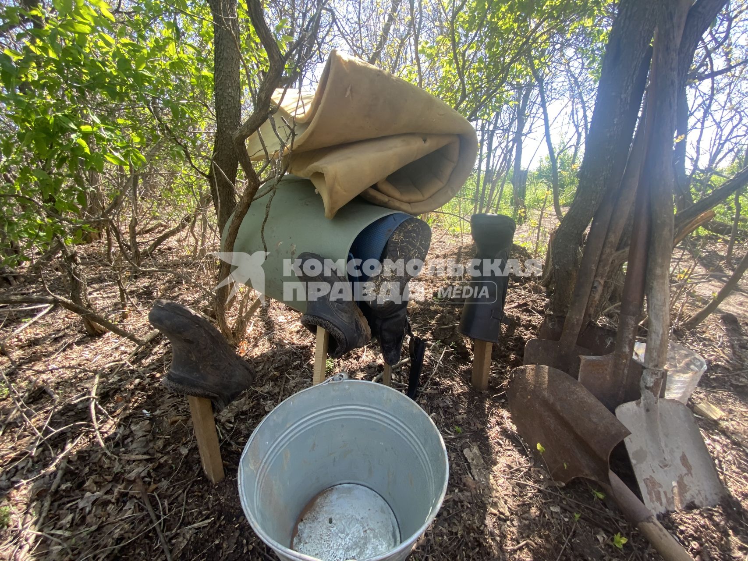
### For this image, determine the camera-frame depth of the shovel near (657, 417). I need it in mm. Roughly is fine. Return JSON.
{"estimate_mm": 964}

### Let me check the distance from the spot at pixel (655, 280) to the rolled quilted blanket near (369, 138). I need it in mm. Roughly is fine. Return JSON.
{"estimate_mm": 855}

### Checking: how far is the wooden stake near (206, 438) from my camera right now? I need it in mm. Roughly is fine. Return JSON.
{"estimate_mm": 877}

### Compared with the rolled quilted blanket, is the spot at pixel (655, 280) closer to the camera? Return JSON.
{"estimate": false}

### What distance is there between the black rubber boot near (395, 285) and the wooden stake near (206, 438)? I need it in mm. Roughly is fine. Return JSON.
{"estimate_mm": 559}

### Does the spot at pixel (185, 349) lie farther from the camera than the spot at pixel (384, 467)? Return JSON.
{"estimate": false}

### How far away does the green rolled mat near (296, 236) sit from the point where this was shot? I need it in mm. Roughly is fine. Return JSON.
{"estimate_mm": 882}

